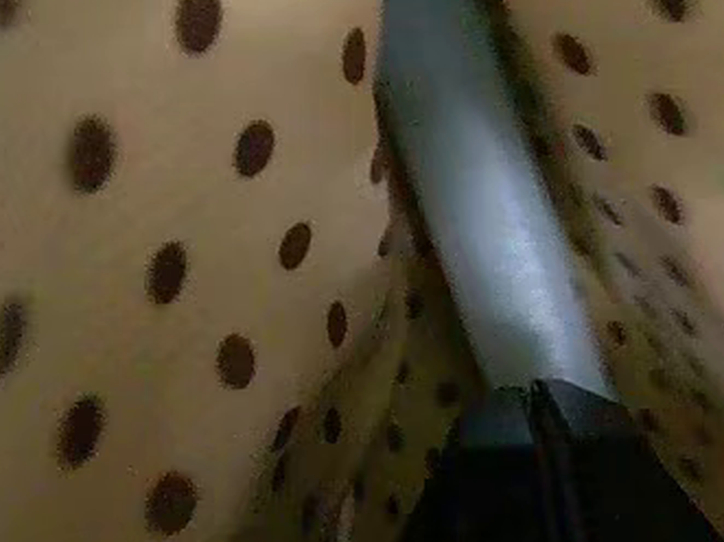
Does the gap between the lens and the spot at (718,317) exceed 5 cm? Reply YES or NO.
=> YES
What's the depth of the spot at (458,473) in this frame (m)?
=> 0.072 m
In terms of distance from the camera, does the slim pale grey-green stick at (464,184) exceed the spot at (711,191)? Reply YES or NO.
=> YES
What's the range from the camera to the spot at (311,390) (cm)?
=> 8.3 cm
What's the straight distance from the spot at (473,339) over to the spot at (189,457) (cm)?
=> 4.8 cm
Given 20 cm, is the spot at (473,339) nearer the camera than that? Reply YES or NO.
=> YES
